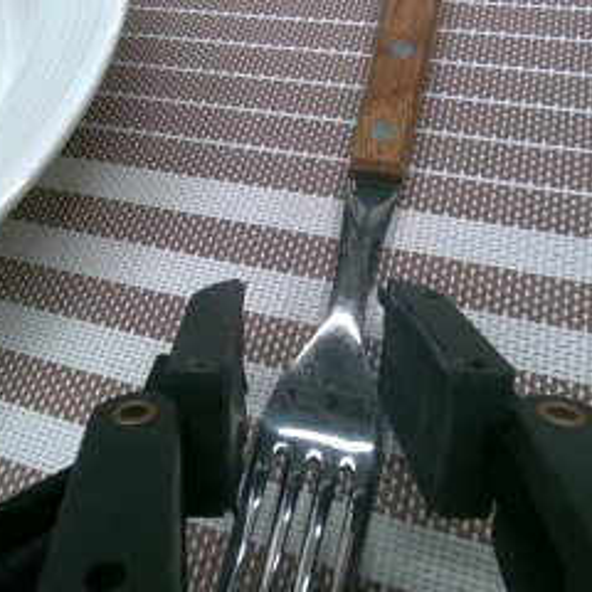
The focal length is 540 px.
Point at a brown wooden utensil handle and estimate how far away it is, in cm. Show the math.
Position in the image: (405, 43)
Opposite edges: (369, 83), (419, 94)
Apparent size = sqrt((419 - 369)**2 + (94 - 83)**2) = 51 px
Physical size ~ 1.3 cm
Depth = focal length * physical size / apparent size = 540 * 1.3 / 51 = 13.8 cm
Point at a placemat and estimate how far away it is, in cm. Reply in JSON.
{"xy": [183, 201], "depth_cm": 13.9}
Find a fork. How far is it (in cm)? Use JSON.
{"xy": [316, 440], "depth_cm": 8.7}
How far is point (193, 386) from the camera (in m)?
0.070
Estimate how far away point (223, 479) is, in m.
0.074
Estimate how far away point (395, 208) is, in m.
0.129
